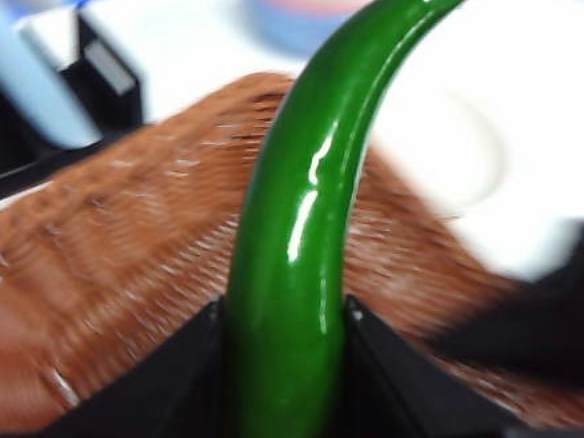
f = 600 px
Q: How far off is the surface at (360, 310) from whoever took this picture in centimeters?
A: 12.0 centimeters
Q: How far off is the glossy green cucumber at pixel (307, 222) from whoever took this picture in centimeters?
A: 10.8 centimeters
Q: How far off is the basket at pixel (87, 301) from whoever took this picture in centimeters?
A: 37.2 centimeters
